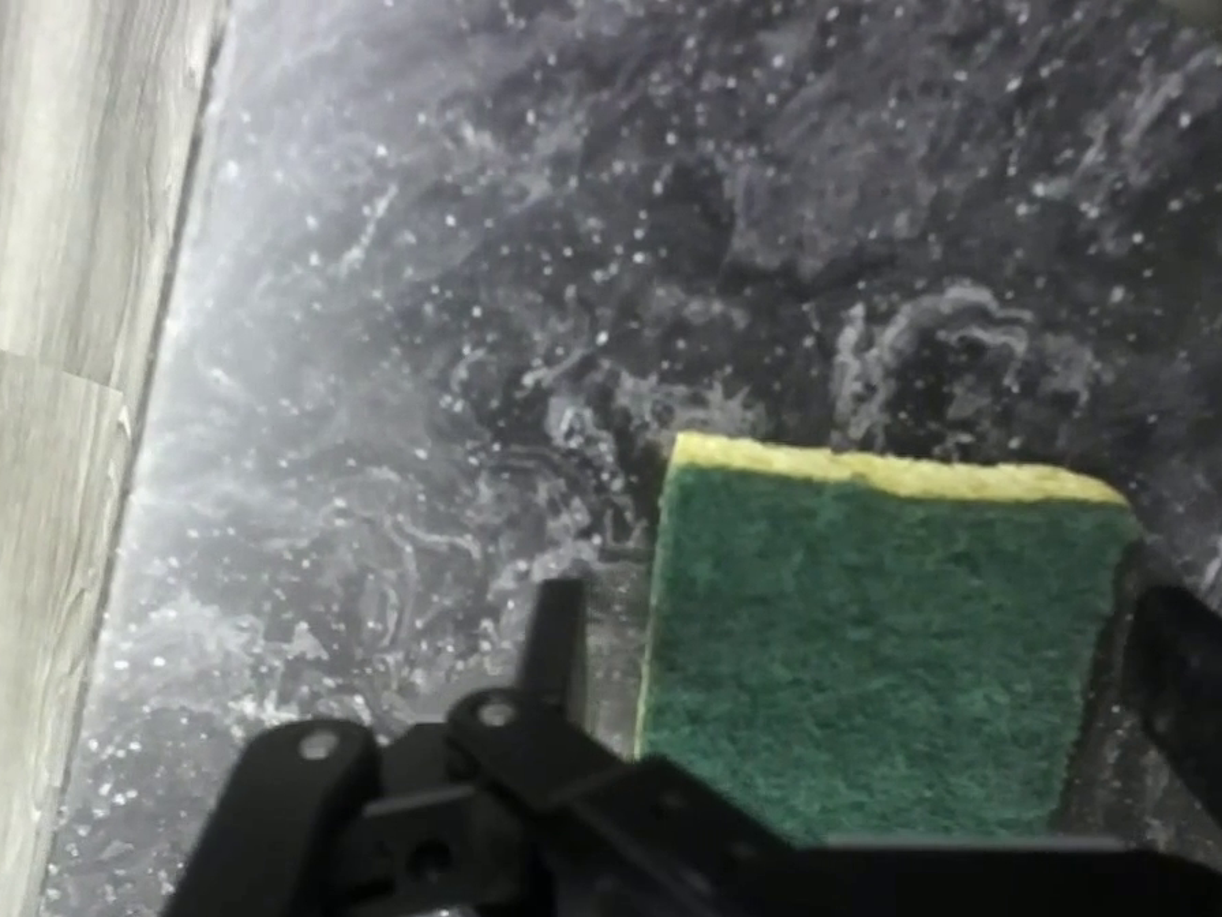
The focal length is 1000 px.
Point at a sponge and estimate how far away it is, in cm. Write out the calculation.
Location: (881, 643)
Edges: (650, 627), (1092, 670)
Span in pixels = √((1092 - 650)² + (670 - 627)²) = 444 px
True span ≈ 7.6 cm
Distance from the camera = focal length × true span / span in pixels = 1000 × 7.6 / 444 = 17.1 cm
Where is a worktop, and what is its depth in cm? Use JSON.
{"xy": [418, 272], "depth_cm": 15.0}
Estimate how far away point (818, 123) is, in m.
0.142
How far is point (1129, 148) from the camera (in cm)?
14.4
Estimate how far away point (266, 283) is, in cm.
15.2
